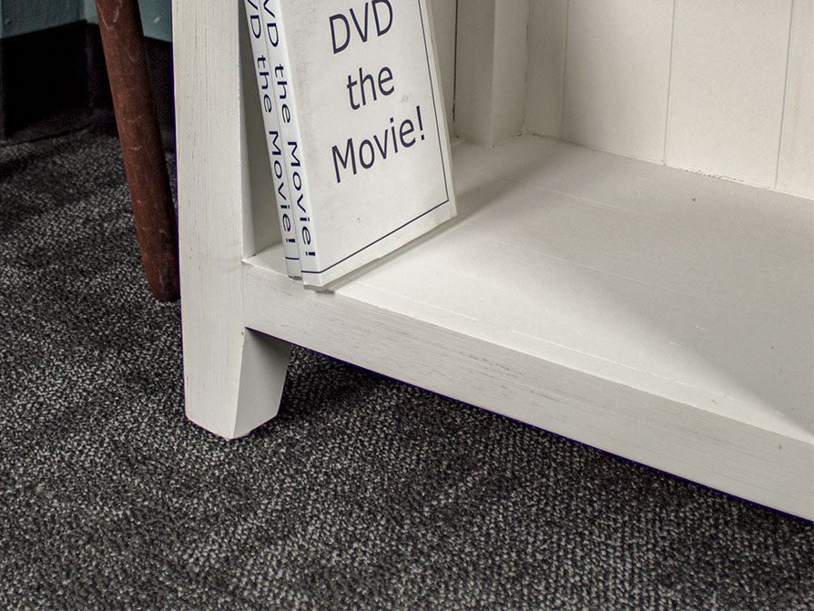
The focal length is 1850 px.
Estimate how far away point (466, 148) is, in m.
1.112
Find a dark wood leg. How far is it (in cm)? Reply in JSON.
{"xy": [123, 48], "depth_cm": 108.8}
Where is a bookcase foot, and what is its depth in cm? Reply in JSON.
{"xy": [235, 382], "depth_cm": 95.5}
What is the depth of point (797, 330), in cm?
88.8
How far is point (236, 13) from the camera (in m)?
0.900
